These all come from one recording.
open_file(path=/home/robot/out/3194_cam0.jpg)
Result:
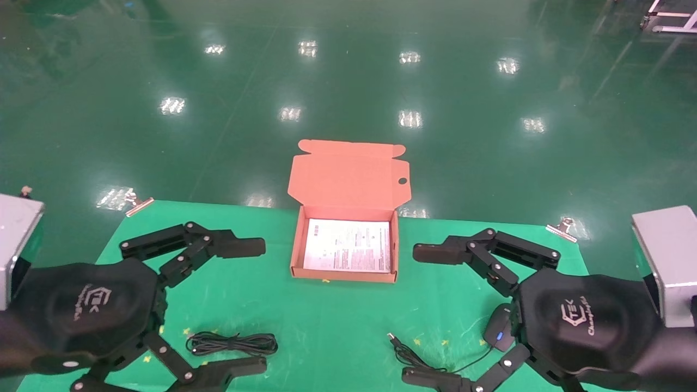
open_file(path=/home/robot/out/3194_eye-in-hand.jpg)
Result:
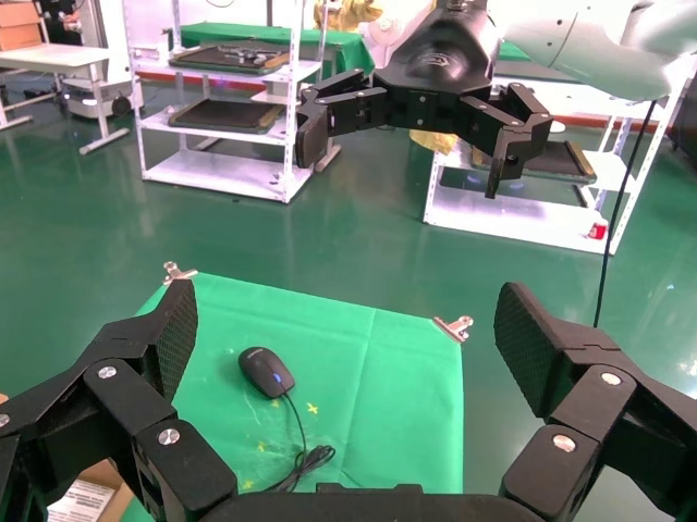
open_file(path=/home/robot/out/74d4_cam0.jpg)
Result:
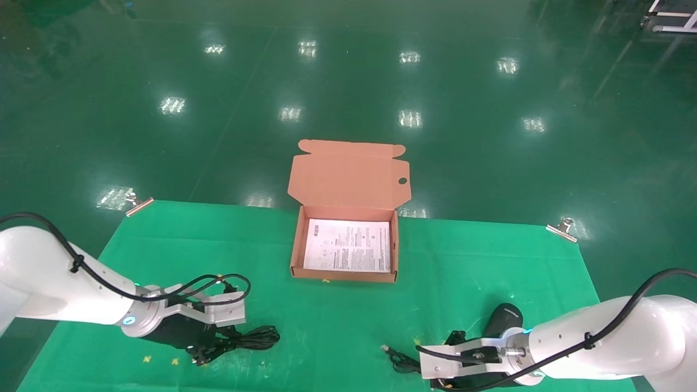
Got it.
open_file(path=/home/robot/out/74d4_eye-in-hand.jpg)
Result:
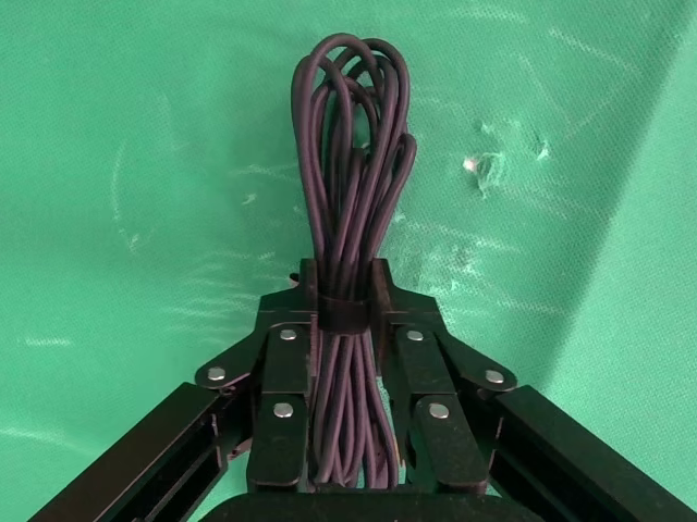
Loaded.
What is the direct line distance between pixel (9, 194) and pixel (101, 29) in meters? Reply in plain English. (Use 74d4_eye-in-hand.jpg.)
I get 0.07 m.
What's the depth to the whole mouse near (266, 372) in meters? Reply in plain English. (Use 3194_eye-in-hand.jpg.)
The camera is 0.71 m from the whole mouse near (266, 372).
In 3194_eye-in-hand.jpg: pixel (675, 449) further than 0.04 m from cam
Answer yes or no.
Yes
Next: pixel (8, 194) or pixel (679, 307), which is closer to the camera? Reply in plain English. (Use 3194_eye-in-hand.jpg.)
Pixel (679, 307) is the nearer one.
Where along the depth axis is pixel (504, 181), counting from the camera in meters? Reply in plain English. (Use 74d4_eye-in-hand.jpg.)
0.17 m or so.
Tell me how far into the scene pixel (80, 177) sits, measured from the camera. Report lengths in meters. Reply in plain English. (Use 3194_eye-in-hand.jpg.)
The camera is 2.95 m from pixel (80, 177).
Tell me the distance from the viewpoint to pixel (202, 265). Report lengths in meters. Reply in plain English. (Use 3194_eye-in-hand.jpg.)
Around 2.29 m.
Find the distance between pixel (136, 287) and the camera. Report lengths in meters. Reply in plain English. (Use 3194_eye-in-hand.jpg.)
It's about 2.11 m away.
